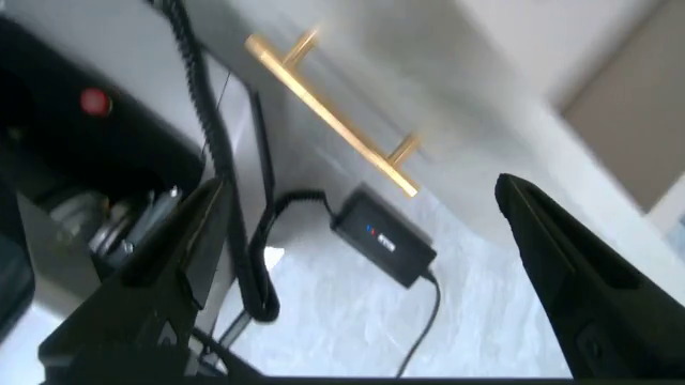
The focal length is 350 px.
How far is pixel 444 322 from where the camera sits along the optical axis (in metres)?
0.709

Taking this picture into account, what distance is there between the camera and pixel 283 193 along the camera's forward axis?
0.618 meters

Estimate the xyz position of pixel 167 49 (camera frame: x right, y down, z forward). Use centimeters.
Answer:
(-17.5, -14.4, 35.7)

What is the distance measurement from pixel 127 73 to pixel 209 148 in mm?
111

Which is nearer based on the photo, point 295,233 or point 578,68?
point 578,68

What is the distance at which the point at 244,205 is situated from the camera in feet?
1.307

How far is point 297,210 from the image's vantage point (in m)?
0.618

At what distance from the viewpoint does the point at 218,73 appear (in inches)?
14.44

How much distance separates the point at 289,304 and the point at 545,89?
52.7 centimetres

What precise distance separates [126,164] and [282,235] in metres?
0.298

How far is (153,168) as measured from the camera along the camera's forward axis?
380 millimetres

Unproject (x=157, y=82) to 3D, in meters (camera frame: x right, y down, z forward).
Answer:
(-0.188, -0.113, 0.364)

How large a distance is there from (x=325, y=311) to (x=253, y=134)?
40.8cm

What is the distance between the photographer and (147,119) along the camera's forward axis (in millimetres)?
370

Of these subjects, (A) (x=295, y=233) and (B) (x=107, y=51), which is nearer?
(B) (x=107, y=51)

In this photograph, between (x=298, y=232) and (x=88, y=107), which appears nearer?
(x=88, y=107)

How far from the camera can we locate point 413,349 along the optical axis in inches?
28.05

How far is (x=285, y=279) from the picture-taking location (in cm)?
64.0

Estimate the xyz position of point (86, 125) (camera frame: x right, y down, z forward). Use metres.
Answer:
(-0.262, -0.068, 0.362)

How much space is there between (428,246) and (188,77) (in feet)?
1.619

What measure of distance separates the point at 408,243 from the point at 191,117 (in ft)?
1.425
